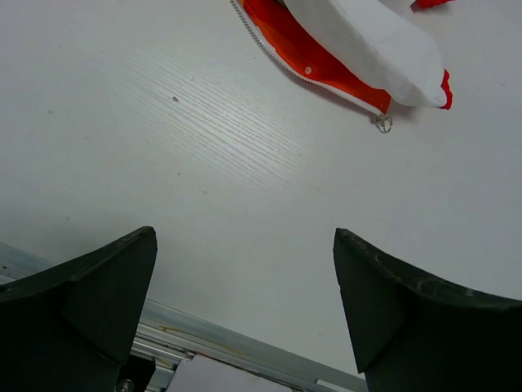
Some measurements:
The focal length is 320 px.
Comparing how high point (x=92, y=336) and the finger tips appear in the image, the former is lower.
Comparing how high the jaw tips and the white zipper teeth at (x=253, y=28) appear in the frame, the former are lower.
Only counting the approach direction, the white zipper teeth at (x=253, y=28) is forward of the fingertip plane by 29.3 cm.
